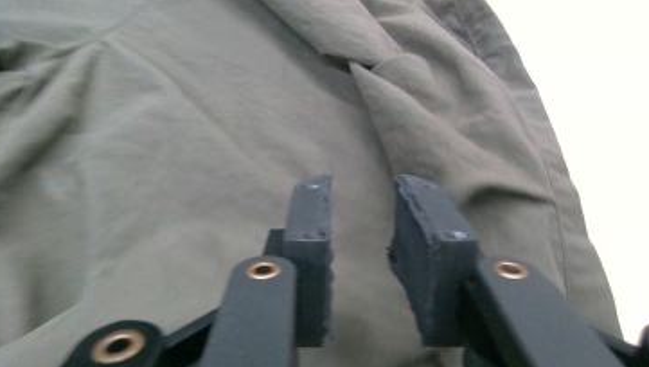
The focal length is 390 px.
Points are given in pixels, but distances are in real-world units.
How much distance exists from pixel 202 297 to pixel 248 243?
0.089 ft

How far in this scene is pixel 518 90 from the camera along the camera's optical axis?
19.0cm

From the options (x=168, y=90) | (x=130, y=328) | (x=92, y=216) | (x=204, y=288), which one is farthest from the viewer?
(x=168, y=90)

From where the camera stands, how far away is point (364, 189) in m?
0.171

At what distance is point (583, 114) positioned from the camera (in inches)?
7.19

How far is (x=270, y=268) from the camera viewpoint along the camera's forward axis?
73mm

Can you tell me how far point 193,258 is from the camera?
161 millimetres

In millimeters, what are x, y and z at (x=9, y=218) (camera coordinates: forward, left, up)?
(177, 141, -16)

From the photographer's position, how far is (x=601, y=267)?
116 millimetres

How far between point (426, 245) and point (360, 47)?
5.51 inches

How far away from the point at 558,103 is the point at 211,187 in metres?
0.170

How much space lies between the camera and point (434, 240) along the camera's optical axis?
0.246ft

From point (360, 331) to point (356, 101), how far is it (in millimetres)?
112

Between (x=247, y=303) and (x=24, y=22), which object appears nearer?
(x=247, y=303)

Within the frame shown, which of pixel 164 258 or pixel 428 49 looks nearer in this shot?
pixel 164 258

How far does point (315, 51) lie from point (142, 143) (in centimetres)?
10.1

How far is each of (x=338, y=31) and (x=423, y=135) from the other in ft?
0.275

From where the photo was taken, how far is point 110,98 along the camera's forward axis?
0.206 m

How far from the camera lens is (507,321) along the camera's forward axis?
5.7cm

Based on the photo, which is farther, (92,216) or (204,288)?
(92,216)

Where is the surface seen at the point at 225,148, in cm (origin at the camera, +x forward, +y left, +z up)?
(18.9, 4.7, 1.7)

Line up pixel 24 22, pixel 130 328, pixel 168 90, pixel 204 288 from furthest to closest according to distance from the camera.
1. pixel 24 22
2. pixel 168 90
3. pixel 204 288
4. pixel 130 328

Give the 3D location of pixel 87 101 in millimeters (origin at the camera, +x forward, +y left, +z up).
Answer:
(207, 125, 43)
